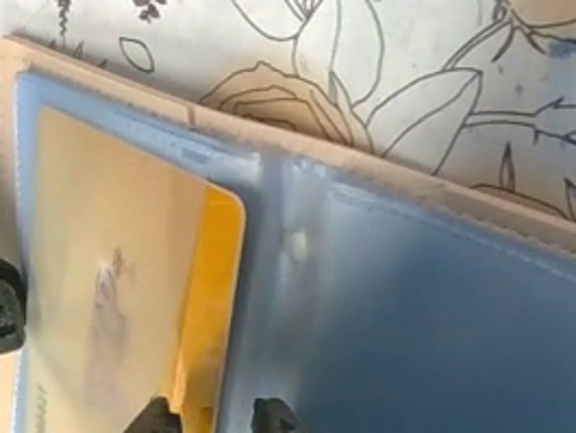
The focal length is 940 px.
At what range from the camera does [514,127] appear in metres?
0.123

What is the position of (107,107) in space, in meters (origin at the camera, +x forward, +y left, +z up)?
(0.163, 0.031, 0.018)

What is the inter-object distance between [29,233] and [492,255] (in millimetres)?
100

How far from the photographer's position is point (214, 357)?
0.494 feet

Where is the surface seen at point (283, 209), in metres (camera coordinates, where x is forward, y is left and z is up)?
(0.143, 0.001, 0.001)

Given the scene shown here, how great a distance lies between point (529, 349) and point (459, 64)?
0.038m

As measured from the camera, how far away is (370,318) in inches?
5.32

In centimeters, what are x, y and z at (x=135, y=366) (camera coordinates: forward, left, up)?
(16.6, 2.7, -2.7)

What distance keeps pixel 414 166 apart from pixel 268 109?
0.027 m

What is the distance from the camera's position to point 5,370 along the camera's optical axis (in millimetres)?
204

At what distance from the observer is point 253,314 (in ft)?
0.492

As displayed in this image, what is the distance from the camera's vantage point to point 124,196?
161 millimetres

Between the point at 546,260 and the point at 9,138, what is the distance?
0.116m

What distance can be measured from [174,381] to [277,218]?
0.116ft

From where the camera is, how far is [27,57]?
18.1 centimetres

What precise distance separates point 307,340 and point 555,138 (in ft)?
0.156

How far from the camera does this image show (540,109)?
0.394ft

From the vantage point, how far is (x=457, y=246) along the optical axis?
0.409ft
